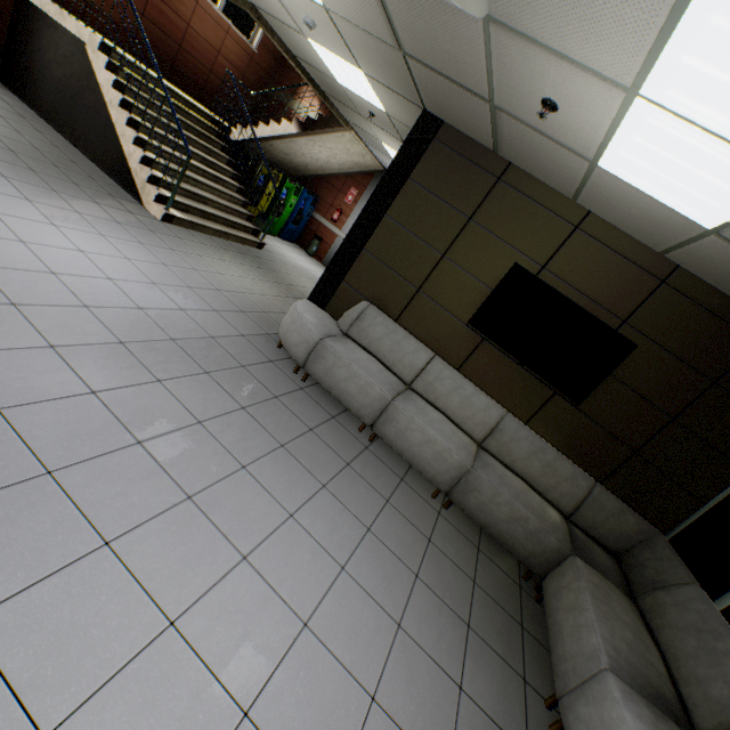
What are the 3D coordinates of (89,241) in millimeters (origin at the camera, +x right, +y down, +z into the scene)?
(-3081, -1384, 4082)

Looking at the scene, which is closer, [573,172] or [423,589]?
[423,589]

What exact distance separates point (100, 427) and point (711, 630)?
4.50m

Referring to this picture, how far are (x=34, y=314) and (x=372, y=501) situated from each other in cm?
305

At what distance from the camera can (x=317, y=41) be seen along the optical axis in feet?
15.1

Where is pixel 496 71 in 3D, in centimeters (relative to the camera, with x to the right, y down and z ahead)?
(97, -216, 268)

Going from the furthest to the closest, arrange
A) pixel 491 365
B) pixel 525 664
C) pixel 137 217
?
1. pixel 137 217
2. pixel 491 365
3. pixel 525 664

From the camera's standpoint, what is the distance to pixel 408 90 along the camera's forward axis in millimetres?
4094

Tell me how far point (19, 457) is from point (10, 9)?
9.62 meters

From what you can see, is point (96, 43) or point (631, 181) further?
point (96, 43)

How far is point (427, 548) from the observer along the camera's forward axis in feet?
10.5

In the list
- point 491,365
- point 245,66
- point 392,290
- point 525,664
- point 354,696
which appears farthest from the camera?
point 245,66

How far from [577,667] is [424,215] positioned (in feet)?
14.5

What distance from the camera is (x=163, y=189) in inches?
247

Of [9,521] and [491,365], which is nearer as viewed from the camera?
[9,521]

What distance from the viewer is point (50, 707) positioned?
128 centimetres

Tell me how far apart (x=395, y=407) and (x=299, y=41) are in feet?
17.2

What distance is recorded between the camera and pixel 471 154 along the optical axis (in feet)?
13.8

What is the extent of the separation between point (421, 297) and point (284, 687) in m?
3.87

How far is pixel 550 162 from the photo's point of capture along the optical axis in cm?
342

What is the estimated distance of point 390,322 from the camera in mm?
4633

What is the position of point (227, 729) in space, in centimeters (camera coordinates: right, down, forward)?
(-56, 150, 150)

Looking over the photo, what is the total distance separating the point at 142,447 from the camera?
7.66 ft
